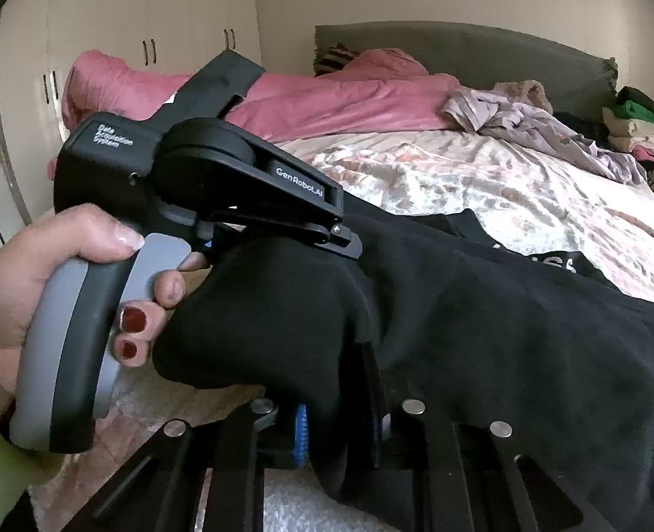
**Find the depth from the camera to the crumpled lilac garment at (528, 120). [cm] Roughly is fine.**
67cm

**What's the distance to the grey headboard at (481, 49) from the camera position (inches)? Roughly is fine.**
48in

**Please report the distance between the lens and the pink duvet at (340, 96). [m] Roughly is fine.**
0.75m

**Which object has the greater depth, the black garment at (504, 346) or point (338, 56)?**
point (338, 56)

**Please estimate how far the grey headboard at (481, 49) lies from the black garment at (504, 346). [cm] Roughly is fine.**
195cm

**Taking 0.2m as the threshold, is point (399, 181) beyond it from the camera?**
yes

